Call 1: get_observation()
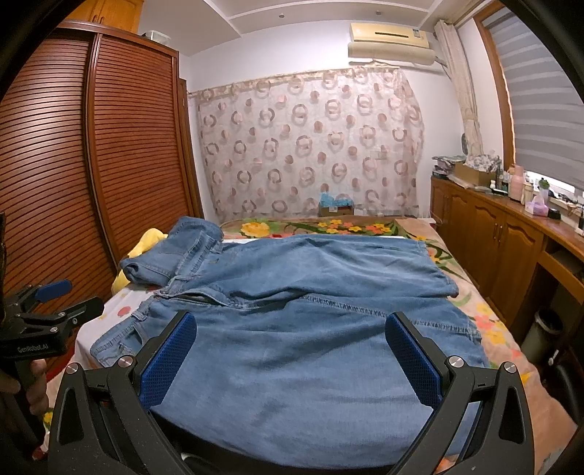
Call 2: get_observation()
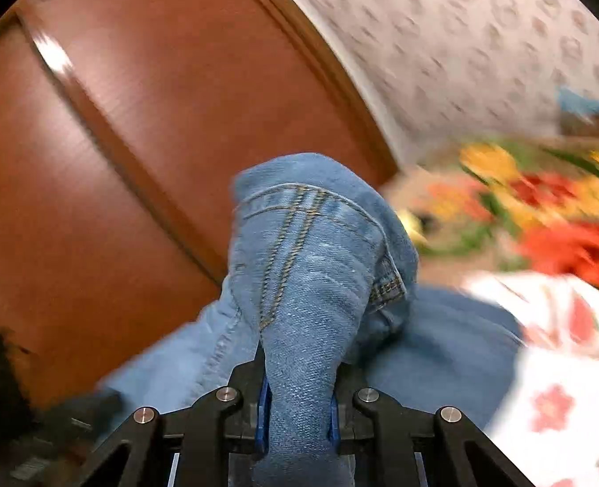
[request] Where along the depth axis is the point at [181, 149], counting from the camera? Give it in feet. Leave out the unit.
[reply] 2
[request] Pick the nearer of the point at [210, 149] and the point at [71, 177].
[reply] point at [71, 177]
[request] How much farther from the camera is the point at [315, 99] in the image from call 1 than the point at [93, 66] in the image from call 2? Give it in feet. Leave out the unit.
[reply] 5
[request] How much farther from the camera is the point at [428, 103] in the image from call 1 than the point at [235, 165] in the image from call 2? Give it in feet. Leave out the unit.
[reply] 3
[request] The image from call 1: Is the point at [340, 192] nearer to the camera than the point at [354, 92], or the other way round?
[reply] point at [354, 92]
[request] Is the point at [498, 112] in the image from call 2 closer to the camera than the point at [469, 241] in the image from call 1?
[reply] nope
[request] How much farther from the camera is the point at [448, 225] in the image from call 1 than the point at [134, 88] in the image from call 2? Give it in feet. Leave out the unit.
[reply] 4
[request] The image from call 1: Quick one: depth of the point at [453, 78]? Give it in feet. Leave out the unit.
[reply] 4
